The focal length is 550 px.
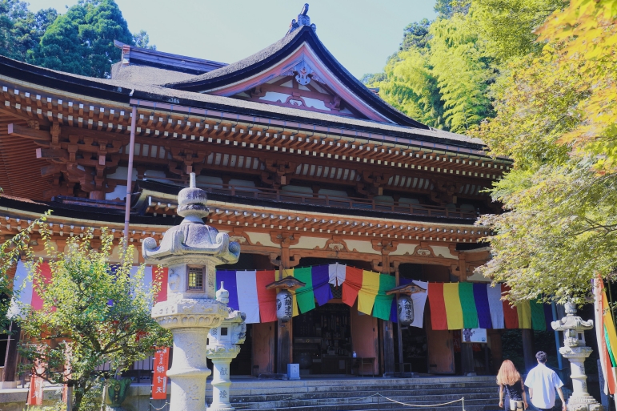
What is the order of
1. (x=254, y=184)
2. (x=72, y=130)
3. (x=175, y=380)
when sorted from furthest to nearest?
(x=254, y=184)
(x=72, y=130)
(x=175, y=380)

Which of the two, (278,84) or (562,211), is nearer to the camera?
(562,211)

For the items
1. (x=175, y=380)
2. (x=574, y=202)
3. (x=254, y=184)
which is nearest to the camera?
(x=175, y=380)

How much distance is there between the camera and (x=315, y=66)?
1854 cm

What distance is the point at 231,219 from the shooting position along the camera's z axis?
45.5 ft

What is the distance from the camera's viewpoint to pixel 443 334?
18426mm

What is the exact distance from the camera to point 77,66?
37.1 metres

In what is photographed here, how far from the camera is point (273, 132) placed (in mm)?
14658

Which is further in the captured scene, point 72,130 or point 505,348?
point 505,348

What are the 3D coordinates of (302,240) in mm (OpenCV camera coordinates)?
(-180, 999, 15499)

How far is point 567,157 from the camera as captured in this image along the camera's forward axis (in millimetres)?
10816

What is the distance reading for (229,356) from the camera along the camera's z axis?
1028cm

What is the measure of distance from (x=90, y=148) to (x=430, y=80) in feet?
73.6

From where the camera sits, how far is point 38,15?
152ft

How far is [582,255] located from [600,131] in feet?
14.4

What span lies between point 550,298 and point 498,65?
1227 cm

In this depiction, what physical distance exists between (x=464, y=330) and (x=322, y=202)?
5.78 m

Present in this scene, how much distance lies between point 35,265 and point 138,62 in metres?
16.2

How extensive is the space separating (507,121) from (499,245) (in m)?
3.01

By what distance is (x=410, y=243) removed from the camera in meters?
16.7

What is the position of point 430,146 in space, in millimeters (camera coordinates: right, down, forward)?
(3563, -1720, 15965)

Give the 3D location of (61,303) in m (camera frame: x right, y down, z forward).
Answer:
(-3.88, 1.53, 8.58)

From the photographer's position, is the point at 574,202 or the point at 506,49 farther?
the point at 506,49
